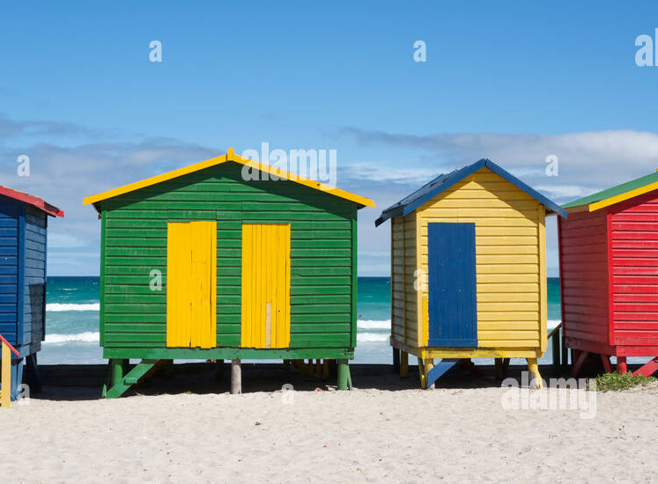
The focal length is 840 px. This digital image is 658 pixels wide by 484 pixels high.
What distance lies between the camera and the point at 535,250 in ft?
53.9

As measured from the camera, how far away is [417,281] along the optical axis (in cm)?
1627

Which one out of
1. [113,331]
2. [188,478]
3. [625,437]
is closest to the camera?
[188,478]

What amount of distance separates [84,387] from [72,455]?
7568mm

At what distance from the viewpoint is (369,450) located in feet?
36.1

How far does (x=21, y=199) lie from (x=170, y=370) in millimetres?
5008

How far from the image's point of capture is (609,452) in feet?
36.1

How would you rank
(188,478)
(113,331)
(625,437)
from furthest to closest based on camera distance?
(113,331) → (625,437) → (188,478)

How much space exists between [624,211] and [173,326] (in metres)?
9.10

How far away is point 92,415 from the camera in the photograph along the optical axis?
535 inches

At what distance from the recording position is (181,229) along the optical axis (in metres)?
15.7

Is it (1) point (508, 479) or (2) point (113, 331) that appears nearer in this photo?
(1) point (508, 479)

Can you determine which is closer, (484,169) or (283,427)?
(283,427)

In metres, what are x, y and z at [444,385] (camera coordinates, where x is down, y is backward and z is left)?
(2.92, -17.36, -2.33)

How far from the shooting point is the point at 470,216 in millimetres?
16410

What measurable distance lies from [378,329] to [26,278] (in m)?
35.0

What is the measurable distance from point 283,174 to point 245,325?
115 inches

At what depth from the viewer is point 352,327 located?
16.0 m

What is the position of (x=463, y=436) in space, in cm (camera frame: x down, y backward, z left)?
(271, -1192, -186)

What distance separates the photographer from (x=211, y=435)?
12.0 metres

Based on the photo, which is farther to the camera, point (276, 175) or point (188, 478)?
point (276, 175)

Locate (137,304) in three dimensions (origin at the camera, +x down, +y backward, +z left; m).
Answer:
(1.18, -15.64, 3.58)

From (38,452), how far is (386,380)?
8.82 m
